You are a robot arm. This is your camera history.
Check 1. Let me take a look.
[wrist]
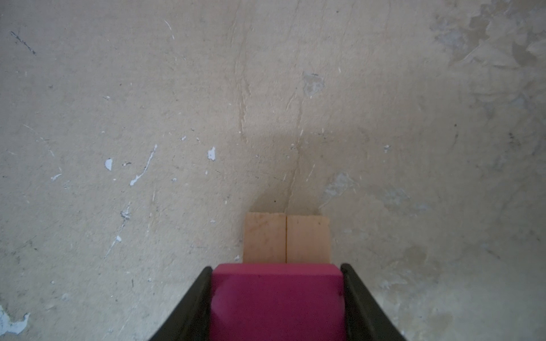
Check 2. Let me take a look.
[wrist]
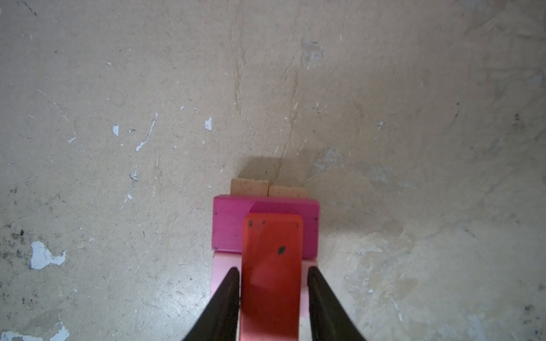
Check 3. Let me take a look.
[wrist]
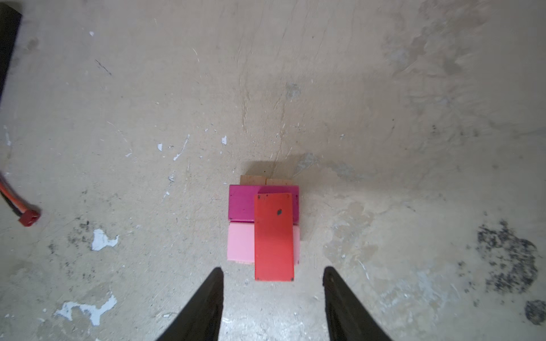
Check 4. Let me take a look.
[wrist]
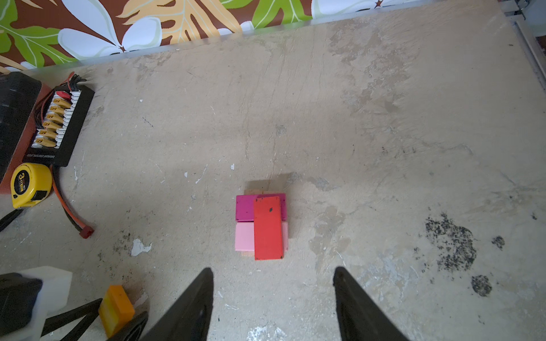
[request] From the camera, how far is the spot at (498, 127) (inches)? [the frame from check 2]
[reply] 4.9 inches.
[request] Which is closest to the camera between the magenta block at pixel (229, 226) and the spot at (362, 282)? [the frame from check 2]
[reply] The magenta block at pixel (229, 226) is nearer.
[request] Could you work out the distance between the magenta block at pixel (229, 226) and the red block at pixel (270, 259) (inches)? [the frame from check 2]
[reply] 1.3 inches or so.
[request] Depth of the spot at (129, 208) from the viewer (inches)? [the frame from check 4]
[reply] The spot at (129, 208) sits about 11.1 inches away.
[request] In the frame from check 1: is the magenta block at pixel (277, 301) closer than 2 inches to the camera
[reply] No
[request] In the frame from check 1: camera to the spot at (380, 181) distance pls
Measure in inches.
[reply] Roughly 5.0 inches from the viewpoint.
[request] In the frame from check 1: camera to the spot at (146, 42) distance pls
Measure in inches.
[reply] Depth: 5.8 inches.
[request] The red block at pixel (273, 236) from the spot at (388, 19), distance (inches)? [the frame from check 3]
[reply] Approximately 9.2 inches.
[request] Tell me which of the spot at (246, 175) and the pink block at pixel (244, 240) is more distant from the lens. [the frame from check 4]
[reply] The more distant is the spot at (246, 175).
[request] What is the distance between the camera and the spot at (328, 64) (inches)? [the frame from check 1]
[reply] The depth is 5.6 inches.
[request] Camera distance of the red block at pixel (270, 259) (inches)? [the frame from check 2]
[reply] It's 3.5 inches away.
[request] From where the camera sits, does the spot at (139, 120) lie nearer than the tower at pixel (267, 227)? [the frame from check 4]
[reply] No
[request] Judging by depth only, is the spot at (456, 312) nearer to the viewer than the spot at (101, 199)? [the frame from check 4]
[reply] Yes
